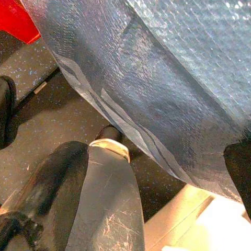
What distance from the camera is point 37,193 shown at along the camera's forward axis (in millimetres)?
60

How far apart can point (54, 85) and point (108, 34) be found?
500 mm

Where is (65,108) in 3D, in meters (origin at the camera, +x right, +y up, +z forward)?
(-0.167, 0.047, 0.589)

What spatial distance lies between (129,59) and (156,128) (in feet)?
0.229

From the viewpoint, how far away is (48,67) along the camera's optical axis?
1.874 feet

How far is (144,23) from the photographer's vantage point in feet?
0.276

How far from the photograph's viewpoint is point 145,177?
2.003ft

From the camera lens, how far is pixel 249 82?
2.93 inches

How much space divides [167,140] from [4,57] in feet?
1.851

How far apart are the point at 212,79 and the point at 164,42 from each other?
24 millimetres

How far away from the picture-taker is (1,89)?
55.7cm

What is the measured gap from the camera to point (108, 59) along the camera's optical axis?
141 mm

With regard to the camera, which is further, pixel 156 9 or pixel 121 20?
pixel 121 20

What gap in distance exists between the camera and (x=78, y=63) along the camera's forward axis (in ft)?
0.694

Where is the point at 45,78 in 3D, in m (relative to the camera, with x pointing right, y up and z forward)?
(-0.216, 0.127, 0.575)

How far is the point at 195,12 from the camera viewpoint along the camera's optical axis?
69 mm

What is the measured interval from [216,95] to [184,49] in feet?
0.078

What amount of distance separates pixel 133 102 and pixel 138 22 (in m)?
0.074

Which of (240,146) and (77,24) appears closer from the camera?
(240,146)

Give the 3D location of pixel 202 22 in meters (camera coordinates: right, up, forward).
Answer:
(0.026, 0.034, 0.069)

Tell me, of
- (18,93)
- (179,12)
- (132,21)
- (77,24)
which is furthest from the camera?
(18,93)

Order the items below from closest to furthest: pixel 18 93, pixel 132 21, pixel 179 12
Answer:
pixel 179 12
pixel 132 21
pixel 18 93

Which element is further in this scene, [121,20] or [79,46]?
[79,46]
